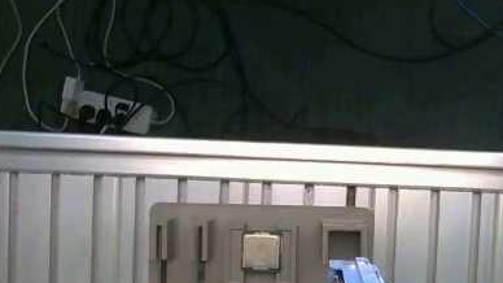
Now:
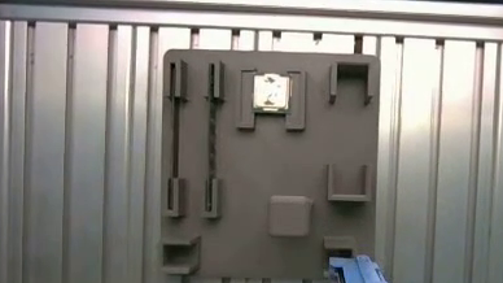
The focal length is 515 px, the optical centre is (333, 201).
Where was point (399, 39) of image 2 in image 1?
[394, 189]
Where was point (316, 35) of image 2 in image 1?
[308, 186]
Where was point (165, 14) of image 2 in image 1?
[151, 164]
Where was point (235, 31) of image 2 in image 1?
[224, 182]
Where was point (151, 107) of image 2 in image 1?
[137, 261]
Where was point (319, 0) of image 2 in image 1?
[311, 150]
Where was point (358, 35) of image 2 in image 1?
[351, 186]
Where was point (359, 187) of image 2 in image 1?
out of view
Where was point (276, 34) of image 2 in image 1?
[266, 185]
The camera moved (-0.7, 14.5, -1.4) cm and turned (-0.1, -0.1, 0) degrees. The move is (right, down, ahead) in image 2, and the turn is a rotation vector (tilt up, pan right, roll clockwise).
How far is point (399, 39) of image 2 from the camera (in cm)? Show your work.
In image 1: (394, 189)
Lens distortion: small
Without the rotation = (394, 189) rotated by (0.1, 0.1, 0) degrees = (395, 188)
Shift in y = 188 - 39 = 149 px
Pixels from centre = 188 - 201 = -13 px
Depth = (focal length · move down - pixels from centre · move ahead) / shift = (515 · 14.5 - (-13) · (-1.4)) / 149 = (7467.5 - 18.2) / 149 = 7449.3 / 149 = 50.0 cm
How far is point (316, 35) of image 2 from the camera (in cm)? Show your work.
In image 1: (308, 186)
Lens distortion: small
Without the rotation = (308, 186) rotated by (0.1, 0.1, 0) degrees = (309, 185)
Shift in y = 185 - 35 = 150 px
Pixels from centre = 185 - 201 = -16 px
Depth = (focal length · move down - pixels from centre · move ahead) / shift = (515 · 14.5 - (-16) · (-1.4)) / 150 = (7467.5 - 22.4) / 150 = 7445.1 / 150 = 49.6 cm
